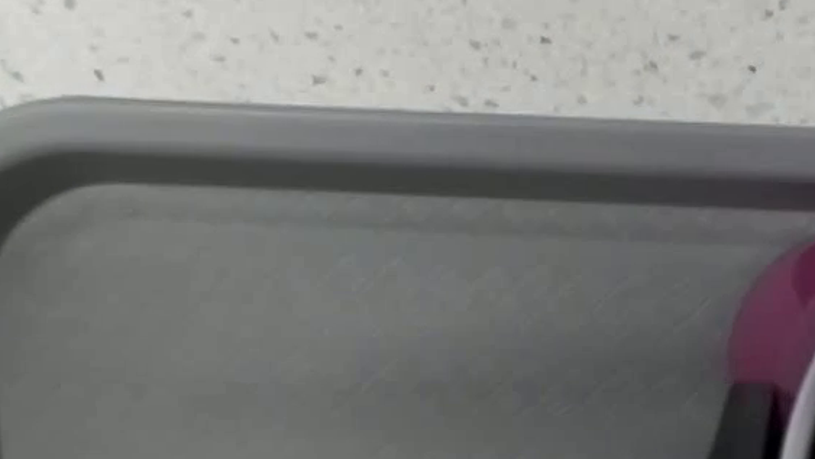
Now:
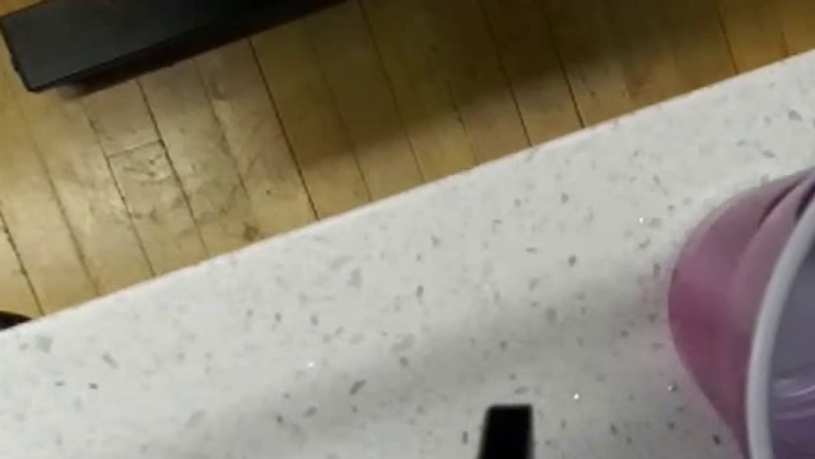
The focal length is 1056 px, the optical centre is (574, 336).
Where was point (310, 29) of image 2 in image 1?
out of view
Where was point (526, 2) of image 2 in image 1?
out of view
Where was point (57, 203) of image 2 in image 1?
out of view
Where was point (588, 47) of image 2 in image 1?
out of view
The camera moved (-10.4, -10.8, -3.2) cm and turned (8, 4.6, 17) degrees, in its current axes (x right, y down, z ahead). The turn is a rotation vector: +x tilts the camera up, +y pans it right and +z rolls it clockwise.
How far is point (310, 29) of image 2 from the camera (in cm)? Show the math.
In image 1: out of view, so can't triangulate
Estimated depth ≈ 108.0 cm
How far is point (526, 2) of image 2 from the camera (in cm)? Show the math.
In image 1: out of view, so can't triangulate
Estimated depth ≈ 110.0 cm
